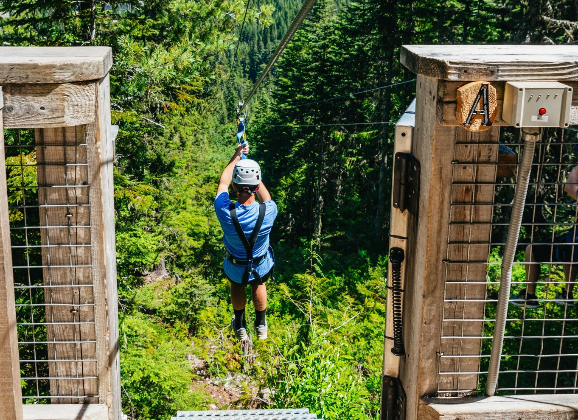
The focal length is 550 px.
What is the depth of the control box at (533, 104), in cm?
183.8
